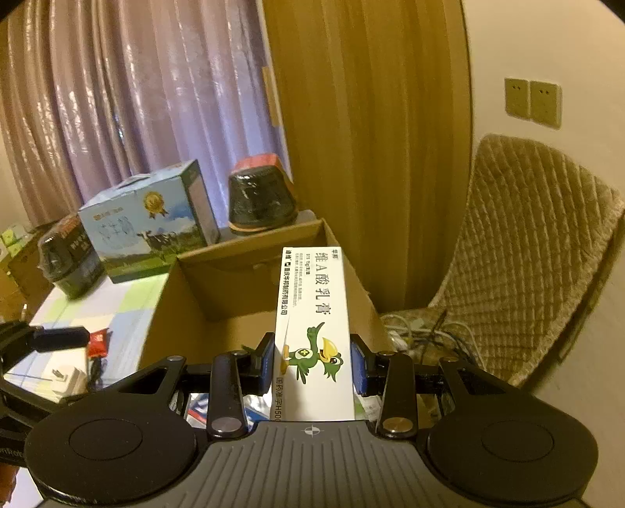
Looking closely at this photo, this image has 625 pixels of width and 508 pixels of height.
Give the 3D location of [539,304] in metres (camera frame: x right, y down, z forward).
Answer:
(0.440, 0.065, 0.437)

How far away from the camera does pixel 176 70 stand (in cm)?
106.9

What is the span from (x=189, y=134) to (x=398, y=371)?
5.011ft

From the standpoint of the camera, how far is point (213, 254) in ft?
1.227

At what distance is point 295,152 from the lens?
0.639 m

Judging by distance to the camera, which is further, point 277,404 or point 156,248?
point 156,248

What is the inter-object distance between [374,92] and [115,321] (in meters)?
0.740

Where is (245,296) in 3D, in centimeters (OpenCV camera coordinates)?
(-9.6, 3.7, 42.1)

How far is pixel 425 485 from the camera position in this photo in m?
0.039

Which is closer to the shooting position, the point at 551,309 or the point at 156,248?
the point at 551,309

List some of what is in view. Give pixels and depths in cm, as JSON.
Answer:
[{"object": "green cartoon bird", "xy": [314, 332], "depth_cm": 13.3}]

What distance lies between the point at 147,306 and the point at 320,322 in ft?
1.596

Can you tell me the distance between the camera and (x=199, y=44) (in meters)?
1.015

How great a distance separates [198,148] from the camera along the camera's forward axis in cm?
131.1

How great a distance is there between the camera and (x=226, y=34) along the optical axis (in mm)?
997

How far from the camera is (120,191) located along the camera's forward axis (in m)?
0.491

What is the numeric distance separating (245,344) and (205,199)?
0.356 metres
